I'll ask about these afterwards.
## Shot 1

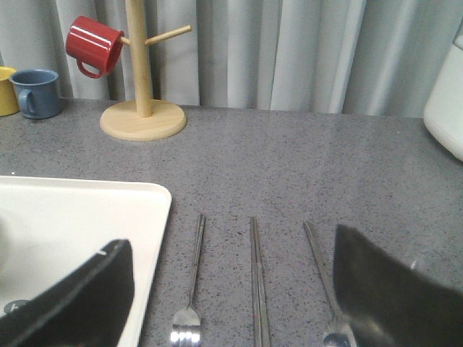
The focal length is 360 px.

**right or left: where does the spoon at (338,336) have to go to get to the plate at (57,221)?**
left

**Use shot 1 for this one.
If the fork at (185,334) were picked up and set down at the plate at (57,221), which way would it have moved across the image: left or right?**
left

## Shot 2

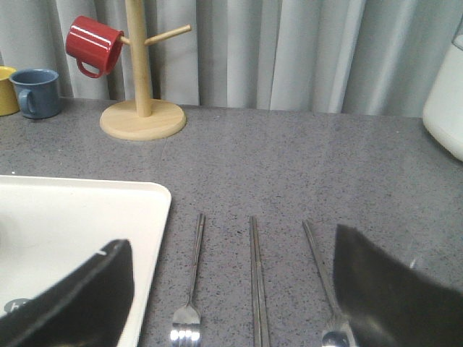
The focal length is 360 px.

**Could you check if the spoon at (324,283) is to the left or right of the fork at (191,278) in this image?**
right

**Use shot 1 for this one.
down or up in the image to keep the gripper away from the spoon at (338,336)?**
up

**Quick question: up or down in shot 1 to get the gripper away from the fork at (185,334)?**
up

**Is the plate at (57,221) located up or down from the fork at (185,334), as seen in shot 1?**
up

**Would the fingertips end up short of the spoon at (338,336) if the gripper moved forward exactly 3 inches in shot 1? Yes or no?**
yes

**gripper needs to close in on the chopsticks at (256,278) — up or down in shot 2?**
down

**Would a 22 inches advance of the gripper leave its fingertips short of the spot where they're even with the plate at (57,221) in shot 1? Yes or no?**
no

